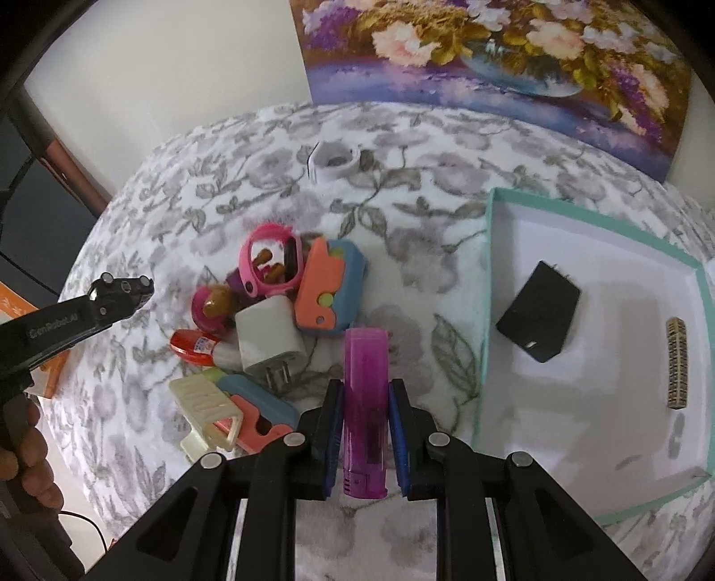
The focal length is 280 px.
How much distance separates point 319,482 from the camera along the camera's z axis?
0.206ft

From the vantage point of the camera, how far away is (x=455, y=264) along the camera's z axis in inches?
7.57

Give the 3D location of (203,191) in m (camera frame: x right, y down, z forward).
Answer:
(-0.209, -0.164, 0.293)

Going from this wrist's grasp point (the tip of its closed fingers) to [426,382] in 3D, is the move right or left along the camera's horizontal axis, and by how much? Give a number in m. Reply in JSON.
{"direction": "right", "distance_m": 0.039}

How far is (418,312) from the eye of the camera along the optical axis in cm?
18.3

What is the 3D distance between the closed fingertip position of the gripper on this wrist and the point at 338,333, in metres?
0.054

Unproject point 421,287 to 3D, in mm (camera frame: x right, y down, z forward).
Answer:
(42, -20, 190)

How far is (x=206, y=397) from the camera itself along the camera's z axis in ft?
0.478

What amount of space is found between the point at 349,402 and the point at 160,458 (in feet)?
0.658

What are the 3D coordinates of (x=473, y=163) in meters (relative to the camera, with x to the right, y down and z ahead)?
(0.111, -0.152, 0.231)

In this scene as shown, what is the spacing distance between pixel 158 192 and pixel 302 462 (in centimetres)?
48.4

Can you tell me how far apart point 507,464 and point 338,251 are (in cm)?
16.6

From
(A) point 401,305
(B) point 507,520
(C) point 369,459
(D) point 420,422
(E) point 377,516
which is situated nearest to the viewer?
(B) point 507,520

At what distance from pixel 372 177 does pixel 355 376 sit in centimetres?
18.5

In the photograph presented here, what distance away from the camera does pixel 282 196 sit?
25.2 centimetres

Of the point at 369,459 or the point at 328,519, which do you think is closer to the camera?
the point at 369,459

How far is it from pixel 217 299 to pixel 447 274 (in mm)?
166

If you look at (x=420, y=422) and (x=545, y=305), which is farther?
(x=545, y=305)

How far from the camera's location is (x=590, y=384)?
138mm

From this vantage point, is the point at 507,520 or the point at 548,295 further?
the point at 548,295

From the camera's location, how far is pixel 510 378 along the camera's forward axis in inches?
6.03

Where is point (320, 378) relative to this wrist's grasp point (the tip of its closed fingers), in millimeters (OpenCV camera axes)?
(-29, 5, 48)

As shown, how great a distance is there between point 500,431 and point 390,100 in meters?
0.413

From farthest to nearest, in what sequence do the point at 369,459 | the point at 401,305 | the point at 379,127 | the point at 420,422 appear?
the point at 379,127
the point at 401,305
the point at 369,459
the point at 420,422

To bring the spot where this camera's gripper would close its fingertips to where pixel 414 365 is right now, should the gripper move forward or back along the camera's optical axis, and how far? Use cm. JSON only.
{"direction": "forward", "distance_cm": 4.1}

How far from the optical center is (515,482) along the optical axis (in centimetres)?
5.4

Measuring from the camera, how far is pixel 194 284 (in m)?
0.229
